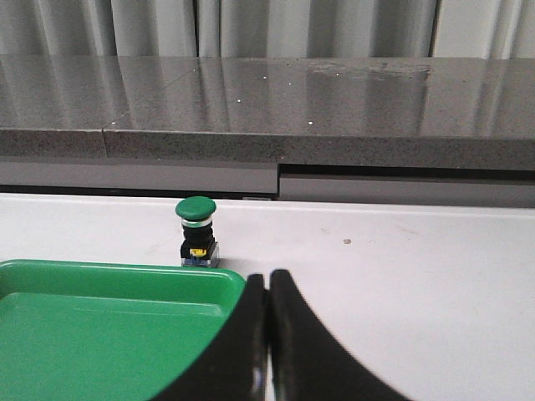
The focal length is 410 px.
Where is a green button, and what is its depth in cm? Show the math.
Location: (196, 208)
Endpoints: (175, 208), (216, 208)
Size in pixels = 216 - 175 = 41 px
True size ≈ 3.7 cm
Distance = focal length × true size / size in pixels = 410 × 3.7 / 41 = 37.0 cm
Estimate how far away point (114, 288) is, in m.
0.385
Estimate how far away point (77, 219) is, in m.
0.525
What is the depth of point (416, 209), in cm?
53.6
